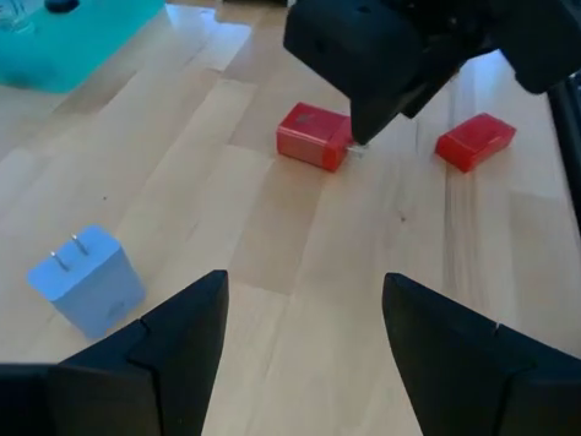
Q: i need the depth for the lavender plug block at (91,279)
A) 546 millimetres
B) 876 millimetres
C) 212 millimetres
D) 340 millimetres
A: C
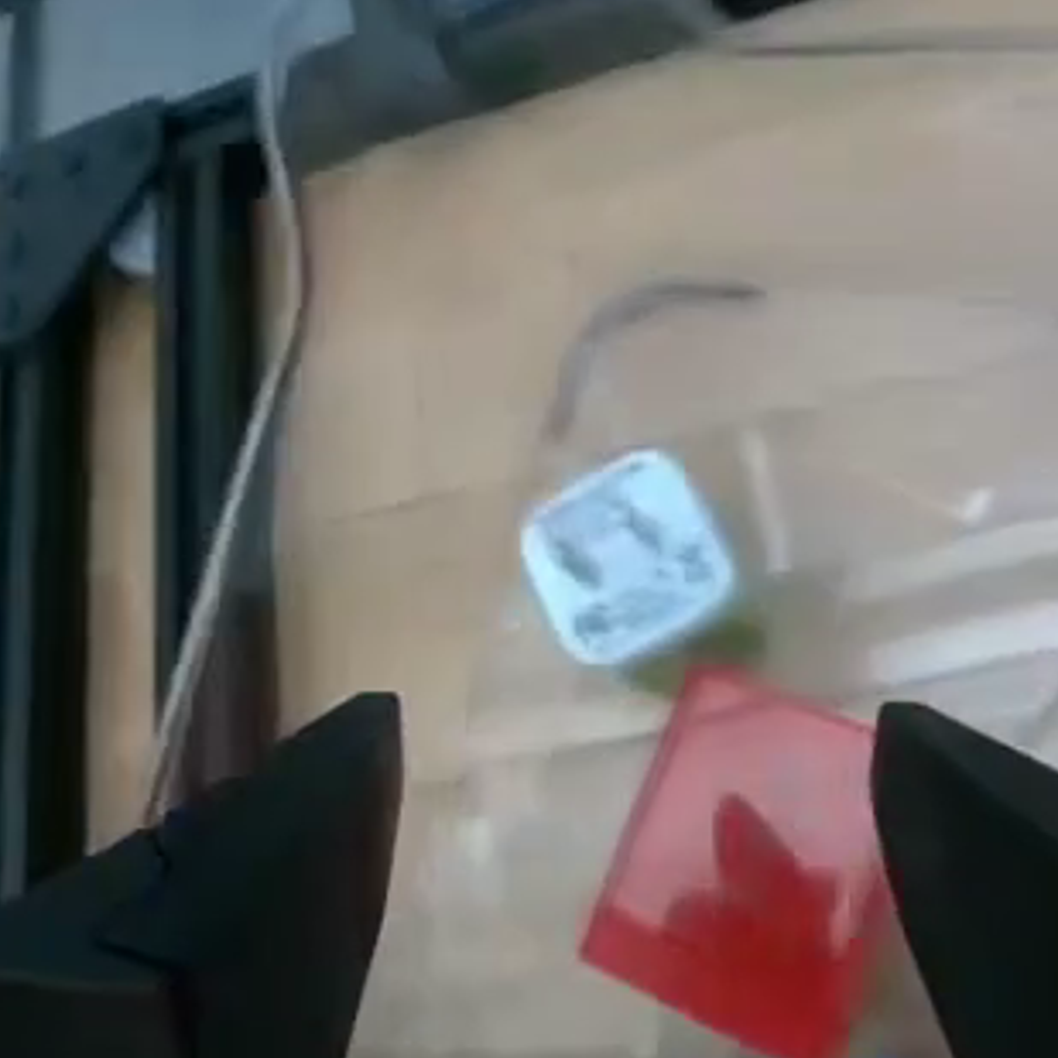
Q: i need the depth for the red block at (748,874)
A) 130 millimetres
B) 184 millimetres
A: B
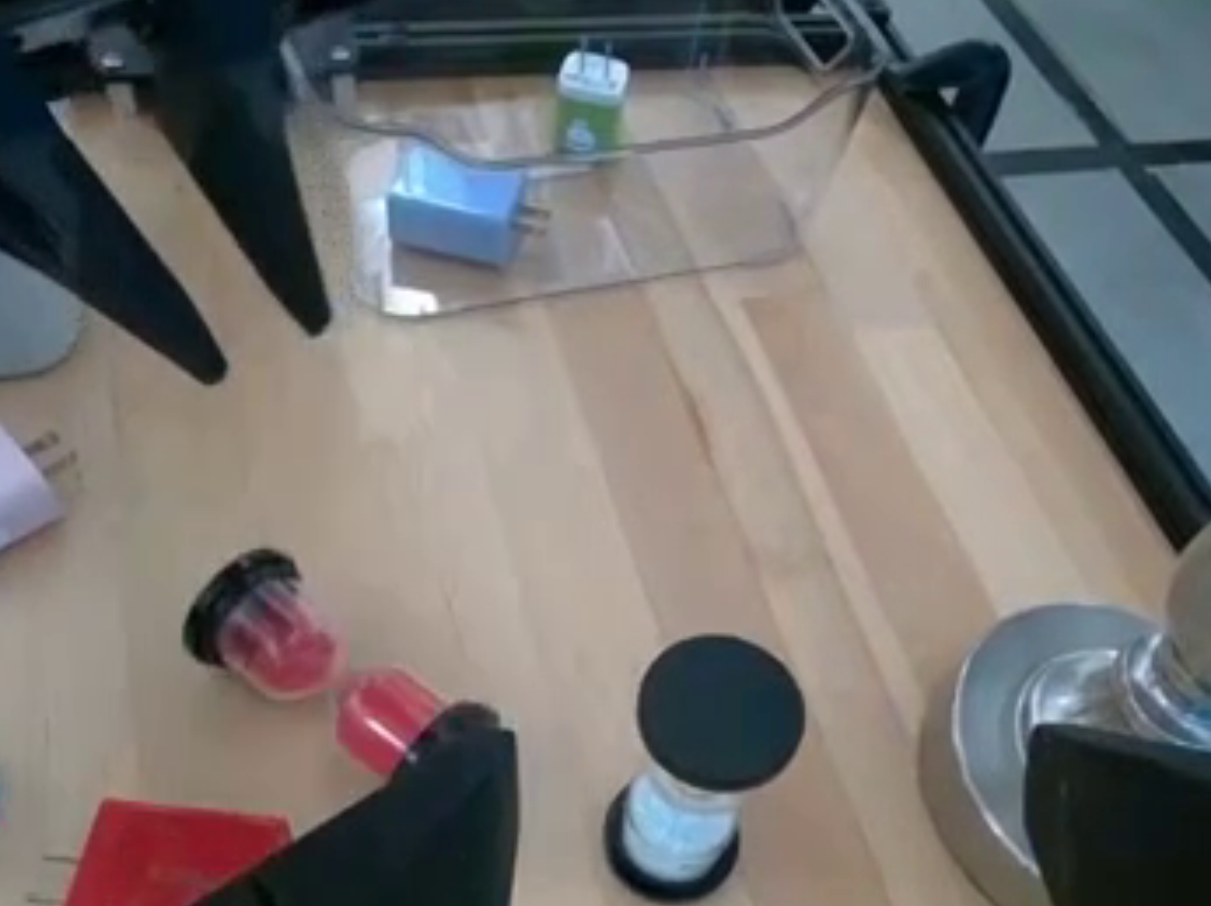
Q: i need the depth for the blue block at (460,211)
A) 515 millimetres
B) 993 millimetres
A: A
